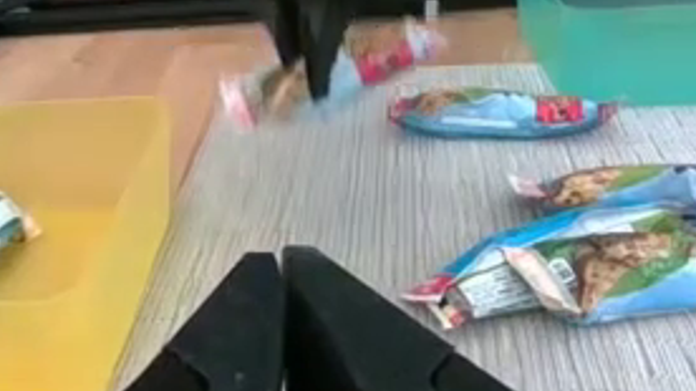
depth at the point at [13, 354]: 30 centimeters
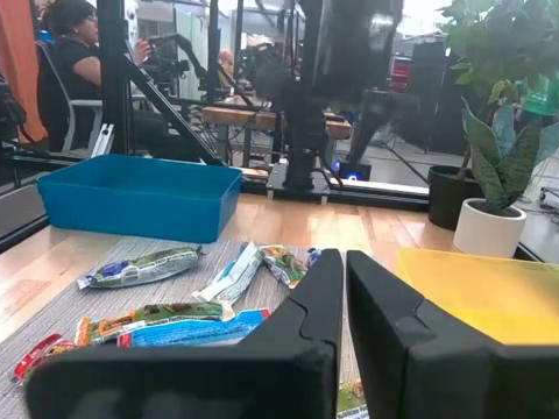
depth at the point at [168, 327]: 32 centimeters
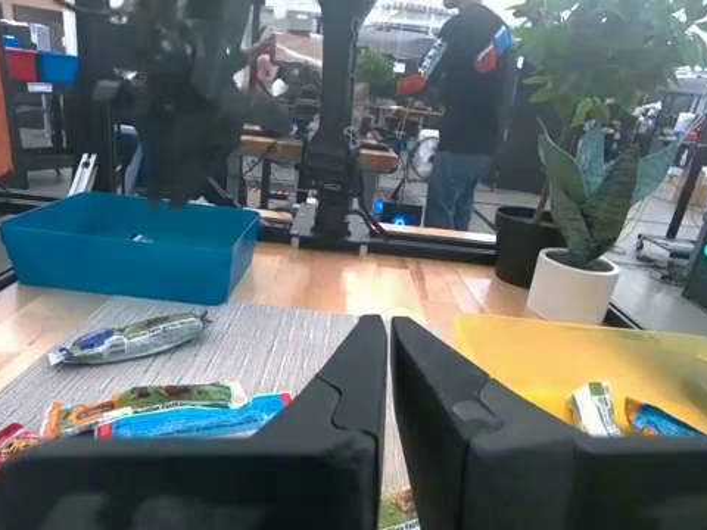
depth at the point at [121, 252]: 50 centimeters
